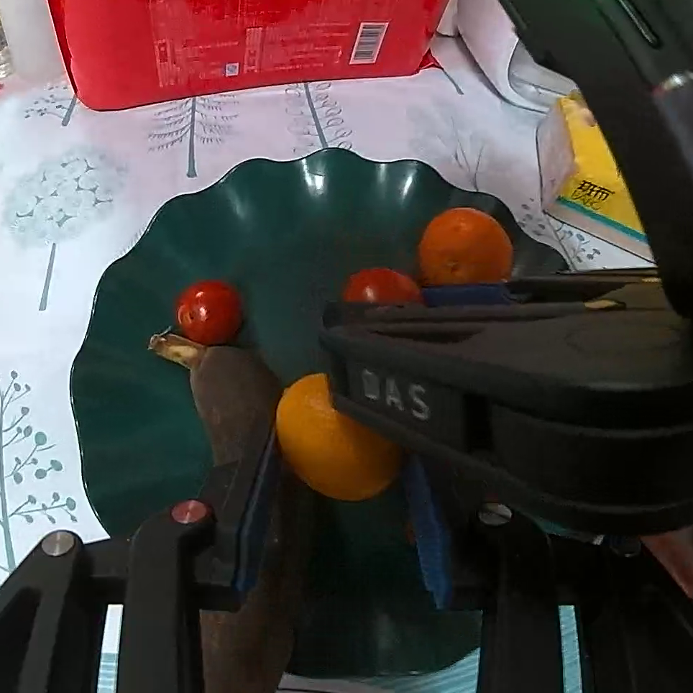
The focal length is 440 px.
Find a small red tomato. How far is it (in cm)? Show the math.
Position in the image: (211, 303)
Opposite edges: (176, 312), (241, 312)
Size in the image = 241 − 176 = 65 px
True size ≈ 2.7 cm
Depth = focal length × true size ÷ size in the image = 440 × 2.7 ÷ 65 = 18.3 cm
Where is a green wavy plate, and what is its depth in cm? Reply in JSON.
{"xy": [283, 232], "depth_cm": 21.6}
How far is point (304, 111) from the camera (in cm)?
28.5
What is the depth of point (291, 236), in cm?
21.7
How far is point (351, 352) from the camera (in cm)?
8.2
